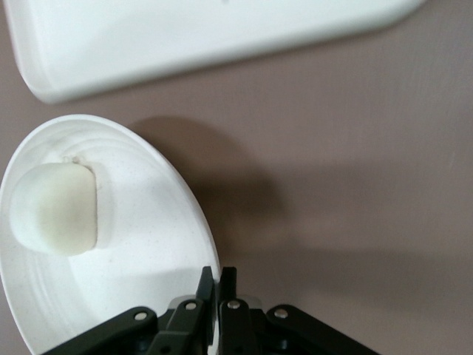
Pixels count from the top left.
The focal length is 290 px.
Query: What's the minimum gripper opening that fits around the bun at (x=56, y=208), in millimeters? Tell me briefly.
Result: The width across the bun at (x=56, y=208) works out to 59 millimeters.
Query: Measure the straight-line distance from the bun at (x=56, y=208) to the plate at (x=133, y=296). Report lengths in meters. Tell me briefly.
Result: Measured point to point, the bun at (x=56, y=208) and the plate at (x=133, y=296) are 0.081 meters apart.
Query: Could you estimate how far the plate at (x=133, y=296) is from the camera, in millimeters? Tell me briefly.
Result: Measured from the camera, the plate at (x=133, y=296) is 200 millimeters away.
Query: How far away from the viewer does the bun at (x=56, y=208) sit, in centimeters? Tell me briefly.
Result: Looking through the camera, the bun at (x=56, y=208) is about 19.7 centimeters away.
